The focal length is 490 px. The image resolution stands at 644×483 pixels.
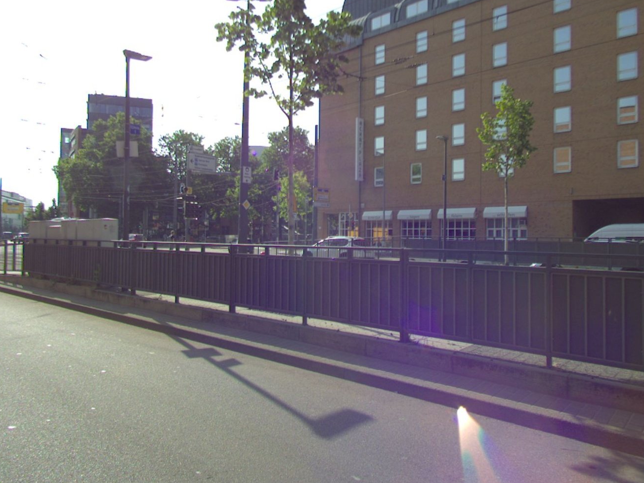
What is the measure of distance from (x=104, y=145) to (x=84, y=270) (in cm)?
7167

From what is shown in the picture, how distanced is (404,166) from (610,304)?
1573 inches

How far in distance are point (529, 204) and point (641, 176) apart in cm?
693

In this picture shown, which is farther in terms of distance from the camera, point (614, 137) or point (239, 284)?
point (614, 137)

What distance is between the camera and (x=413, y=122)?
42.5 metres

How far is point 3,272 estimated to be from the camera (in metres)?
13.6

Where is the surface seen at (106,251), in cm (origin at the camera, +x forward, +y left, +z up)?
(960, 426, -20)

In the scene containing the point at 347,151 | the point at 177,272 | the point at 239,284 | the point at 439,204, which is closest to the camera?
the point at 239,284

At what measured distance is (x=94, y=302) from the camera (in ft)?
31.1

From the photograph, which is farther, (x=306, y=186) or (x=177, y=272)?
(x=306, y=186)

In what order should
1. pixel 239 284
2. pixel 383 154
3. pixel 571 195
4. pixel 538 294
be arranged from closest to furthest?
pixel 538 294 < pixel 239 284 < pixel 571 195 < pixel 383 154

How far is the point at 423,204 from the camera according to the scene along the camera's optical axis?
41.8m

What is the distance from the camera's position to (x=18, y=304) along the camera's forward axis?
1002cm

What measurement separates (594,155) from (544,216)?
4.99 m

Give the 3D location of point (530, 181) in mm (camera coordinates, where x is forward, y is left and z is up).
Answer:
(35947, -14951, 4248)

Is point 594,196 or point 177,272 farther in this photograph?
point 594,196

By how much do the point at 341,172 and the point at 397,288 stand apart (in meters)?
43.3

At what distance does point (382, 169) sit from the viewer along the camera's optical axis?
44.7 metres

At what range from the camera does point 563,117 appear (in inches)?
1359

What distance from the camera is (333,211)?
48.7 meters

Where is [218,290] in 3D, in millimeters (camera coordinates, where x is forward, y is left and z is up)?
(7217, 1526, -693)

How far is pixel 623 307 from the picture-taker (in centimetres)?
389

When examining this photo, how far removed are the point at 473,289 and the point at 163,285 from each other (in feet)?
17.6
